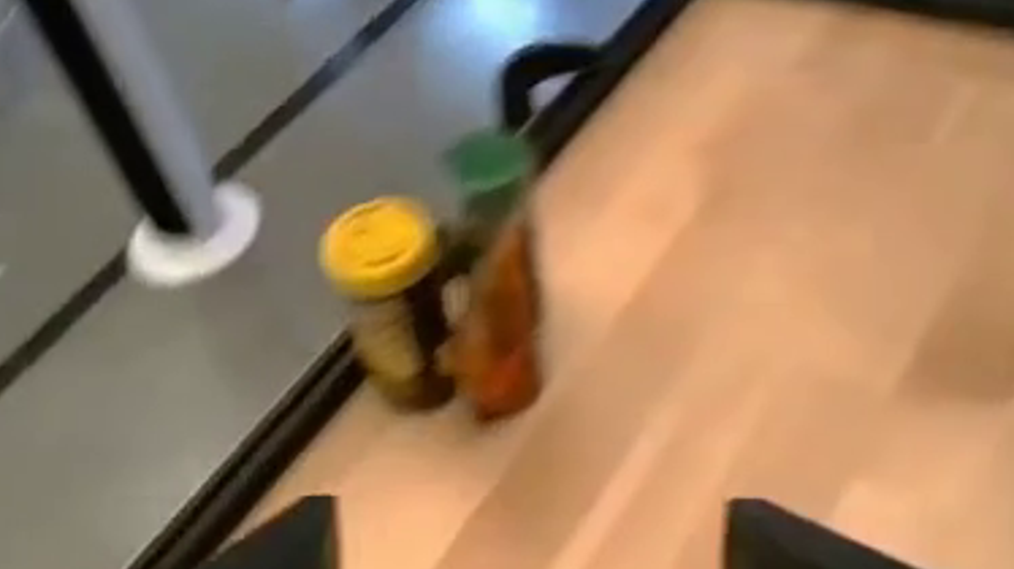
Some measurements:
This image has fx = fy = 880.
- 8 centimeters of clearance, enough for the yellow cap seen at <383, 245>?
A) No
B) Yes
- B
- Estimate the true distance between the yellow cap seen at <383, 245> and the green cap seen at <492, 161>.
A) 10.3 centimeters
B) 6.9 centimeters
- B
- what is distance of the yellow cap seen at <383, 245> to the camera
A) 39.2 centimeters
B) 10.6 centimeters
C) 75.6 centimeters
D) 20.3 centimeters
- A
